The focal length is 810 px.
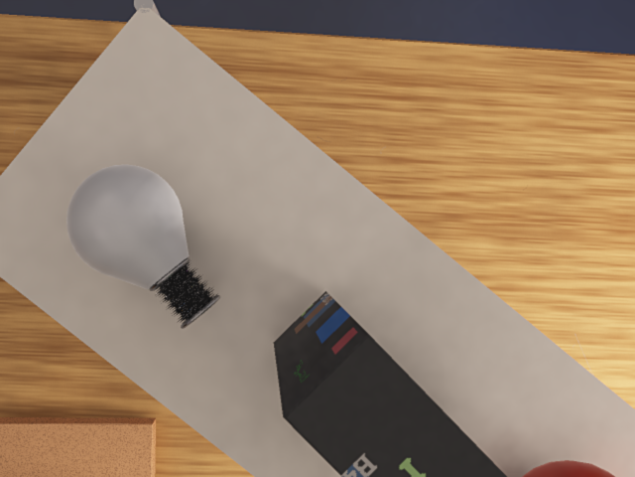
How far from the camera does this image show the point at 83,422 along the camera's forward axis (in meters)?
0.692

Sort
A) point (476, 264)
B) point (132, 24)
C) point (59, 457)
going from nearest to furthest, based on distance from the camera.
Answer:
point (132, 24) < point (59, 457) < point (476, 264)

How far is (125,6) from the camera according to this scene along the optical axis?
4.773 feet

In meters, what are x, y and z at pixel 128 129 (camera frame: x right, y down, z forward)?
(-0.099, -0.057, 0.427)

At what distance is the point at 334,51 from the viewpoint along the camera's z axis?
721 mm

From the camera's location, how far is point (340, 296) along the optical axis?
437mm

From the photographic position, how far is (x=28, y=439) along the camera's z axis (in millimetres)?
686

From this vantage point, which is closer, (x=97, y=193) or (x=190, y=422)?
(x=97, y=193)

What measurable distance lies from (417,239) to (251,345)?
0.105 metres

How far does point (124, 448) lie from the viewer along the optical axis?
0.692m

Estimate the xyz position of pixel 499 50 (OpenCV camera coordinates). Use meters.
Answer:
(0.164, -0.169, 0.731)

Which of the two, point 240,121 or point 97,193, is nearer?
point 97,193

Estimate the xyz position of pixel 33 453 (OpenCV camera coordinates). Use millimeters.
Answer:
(-240, 181, 686)

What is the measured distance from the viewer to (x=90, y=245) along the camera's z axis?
0.378 m

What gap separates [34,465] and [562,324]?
0.479 metres

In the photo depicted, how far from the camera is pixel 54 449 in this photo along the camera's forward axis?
68.7cm

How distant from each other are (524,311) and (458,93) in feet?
0.673

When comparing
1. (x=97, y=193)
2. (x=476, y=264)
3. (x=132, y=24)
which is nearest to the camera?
(x=97, y=193)

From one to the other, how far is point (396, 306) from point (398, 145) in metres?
0.313

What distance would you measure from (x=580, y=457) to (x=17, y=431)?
0.465m

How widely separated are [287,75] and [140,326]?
352mm

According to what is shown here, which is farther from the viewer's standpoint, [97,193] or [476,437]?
[476,437]

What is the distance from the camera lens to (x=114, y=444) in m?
0.691
